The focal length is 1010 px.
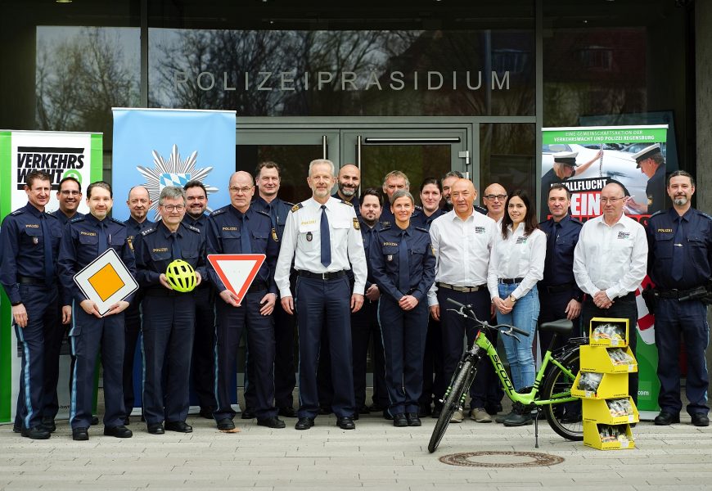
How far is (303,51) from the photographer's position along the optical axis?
10.9m

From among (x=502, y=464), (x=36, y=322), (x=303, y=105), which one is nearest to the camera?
(x=502, y=464)

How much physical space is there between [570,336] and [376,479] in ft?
9.89

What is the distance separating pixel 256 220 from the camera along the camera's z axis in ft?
28.2

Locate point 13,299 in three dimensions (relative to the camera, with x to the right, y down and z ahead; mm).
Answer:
(-2704, 430, 7984)

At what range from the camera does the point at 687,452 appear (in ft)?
23.7

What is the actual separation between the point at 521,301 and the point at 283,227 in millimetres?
2143

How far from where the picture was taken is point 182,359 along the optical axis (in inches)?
322

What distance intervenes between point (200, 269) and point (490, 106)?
4256mm

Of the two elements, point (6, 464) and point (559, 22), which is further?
point (559, 22)

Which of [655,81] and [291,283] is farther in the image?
[655,81]

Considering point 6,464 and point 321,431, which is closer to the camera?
point 6,464

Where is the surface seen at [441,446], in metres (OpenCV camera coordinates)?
(0.63, 1.49, 7.48)

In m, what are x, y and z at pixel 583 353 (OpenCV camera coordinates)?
(1.70, 0.81, 7.57)

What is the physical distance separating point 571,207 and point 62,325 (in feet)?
15.2

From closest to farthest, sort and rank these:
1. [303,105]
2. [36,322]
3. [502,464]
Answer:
[502,464], [36,322], [303,105]

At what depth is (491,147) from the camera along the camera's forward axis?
1094 cm

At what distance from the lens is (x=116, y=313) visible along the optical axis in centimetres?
791

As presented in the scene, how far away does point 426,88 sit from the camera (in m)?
11.0

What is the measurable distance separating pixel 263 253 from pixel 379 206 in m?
1.16

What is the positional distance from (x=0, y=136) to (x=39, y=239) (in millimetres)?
1220

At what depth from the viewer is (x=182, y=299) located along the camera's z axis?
8.15 metres

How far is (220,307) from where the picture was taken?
8344 millimetres
